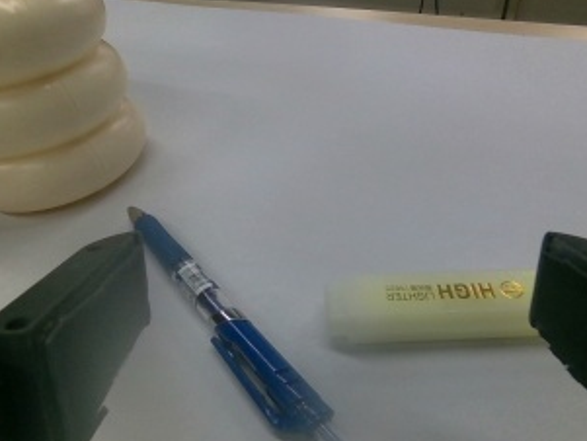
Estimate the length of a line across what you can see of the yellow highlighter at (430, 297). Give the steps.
True size ≈ 2.2 cm
Edge pixels: (429, 274), (432, 340)
Size in pixels = √((432 − 429)² + (340 − 274)²) = 66 px
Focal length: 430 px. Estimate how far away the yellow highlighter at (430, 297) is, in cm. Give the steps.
Distance from the camera = focal length × true size / size in pixels = 430 × 2.2 / 66 = 14.3 cm
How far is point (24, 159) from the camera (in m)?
0.195
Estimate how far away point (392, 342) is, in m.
0.147
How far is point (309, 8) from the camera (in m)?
0.524
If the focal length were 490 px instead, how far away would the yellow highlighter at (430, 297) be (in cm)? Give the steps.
Distance from the camera = focal length × true size / size in pixels = 490 × 2.2 / 66 = 16.3 cm
